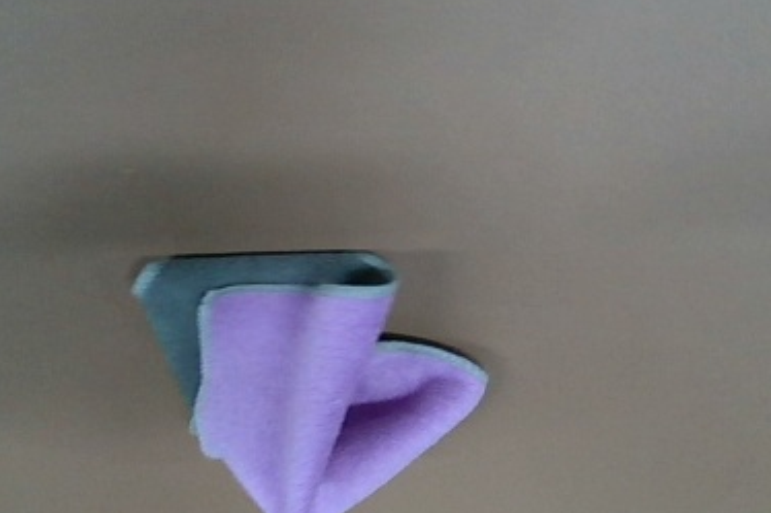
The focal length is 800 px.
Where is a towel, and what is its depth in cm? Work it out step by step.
Position in the image: (316, 406)
Edges: (207, 256), (398, 473)
Size in the image = sqrt((398 - 207)**2 + (473 - 256)**2) = 289 px
Real size ~ 13.5 cm
Distance from the camera = focal length * real size / size in the image = 800 * 13.5 / 289 = 37.4 cm
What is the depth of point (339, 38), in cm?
30.4
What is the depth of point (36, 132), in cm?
32.7
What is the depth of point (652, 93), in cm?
31.2
